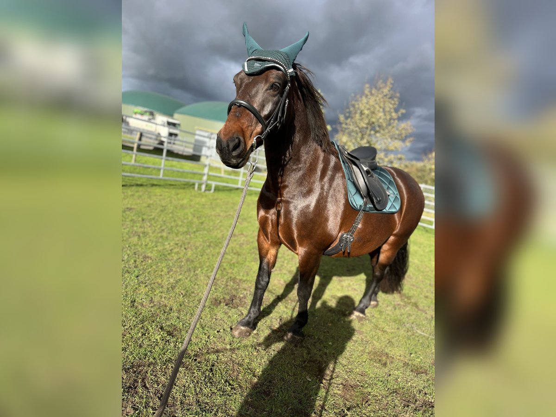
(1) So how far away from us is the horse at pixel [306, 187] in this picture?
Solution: Roughly 213.4 cm.
